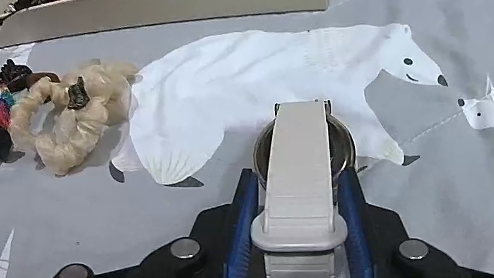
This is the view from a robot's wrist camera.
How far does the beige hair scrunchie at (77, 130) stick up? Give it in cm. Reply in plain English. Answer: As it sits, the beige hair scrunchie at (77, 130) is 2.6 centimetres tall.
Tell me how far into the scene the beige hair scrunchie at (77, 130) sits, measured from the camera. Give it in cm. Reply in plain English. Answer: The estimated depth of the beige hair scrunchie at (77, 130) from the camera is 16.5 centimetres.
